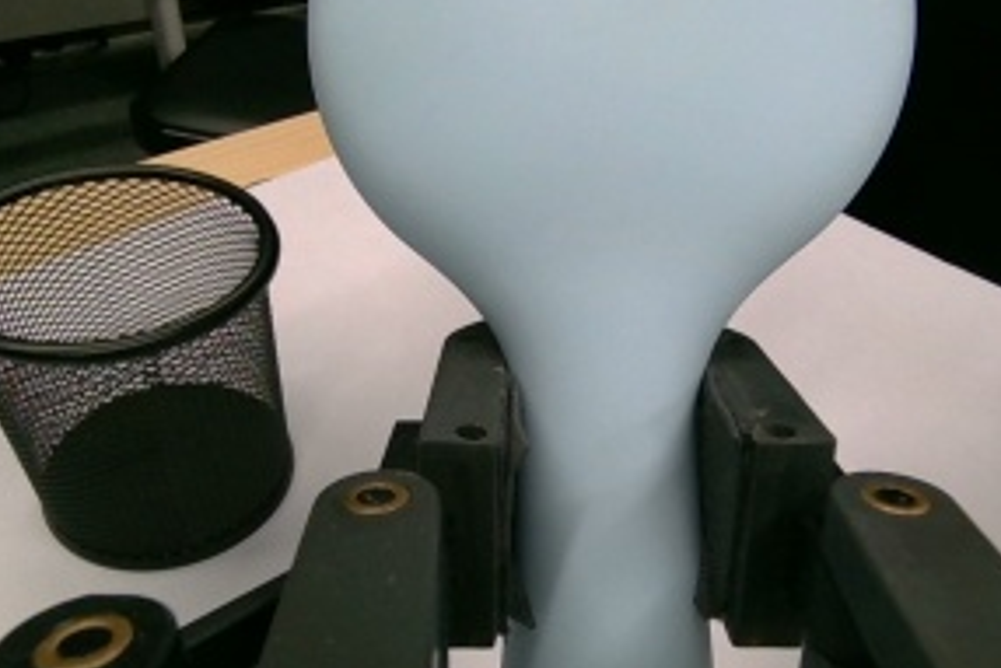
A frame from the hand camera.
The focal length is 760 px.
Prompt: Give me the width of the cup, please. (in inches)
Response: 3.3 inches

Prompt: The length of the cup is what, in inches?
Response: 5.0 inches

